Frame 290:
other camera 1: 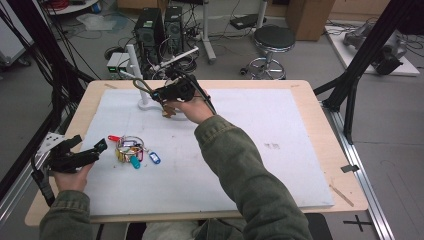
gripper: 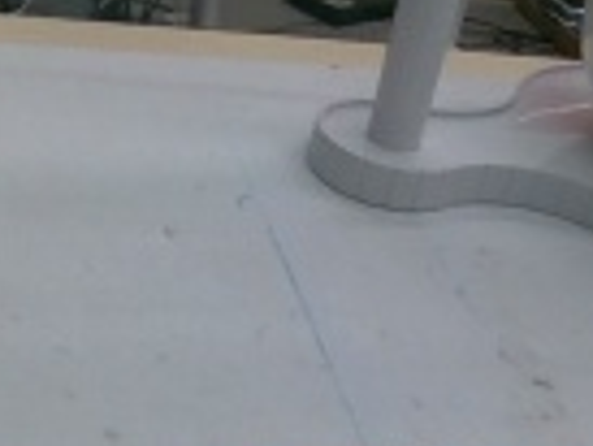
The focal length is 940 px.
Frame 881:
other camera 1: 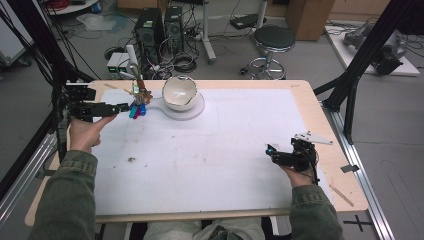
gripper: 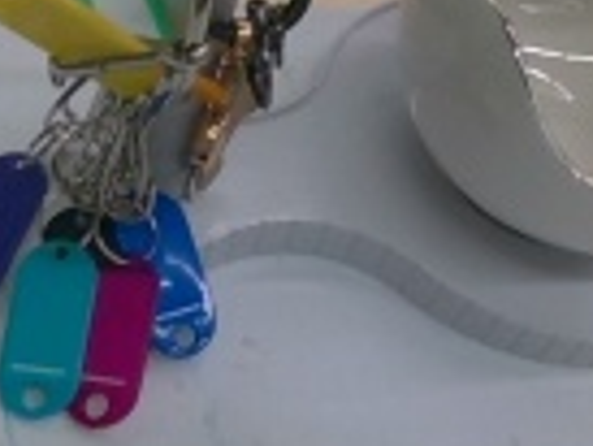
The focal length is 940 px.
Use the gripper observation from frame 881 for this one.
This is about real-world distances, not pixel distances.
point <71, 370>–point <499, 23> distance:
146 mm.
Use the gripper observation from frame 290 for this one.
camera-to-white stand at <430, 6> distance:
322 mm.
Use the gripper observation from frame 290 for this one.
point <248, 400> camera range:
239 mm.
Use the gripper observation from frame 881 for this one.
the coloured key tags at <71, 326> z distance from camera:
251 mm.
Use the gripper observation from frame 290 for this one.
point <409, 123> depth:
339 mm.
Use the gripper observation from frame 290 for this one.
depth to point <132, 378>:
238 mm.
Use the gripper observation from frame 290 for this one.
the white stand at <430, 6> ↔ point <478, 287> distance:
96 mm.
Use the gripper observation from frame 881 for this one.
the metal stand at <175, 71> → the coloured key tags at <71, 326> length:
74 mm.
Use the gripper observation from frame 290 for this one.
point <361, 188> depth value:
333 mm.
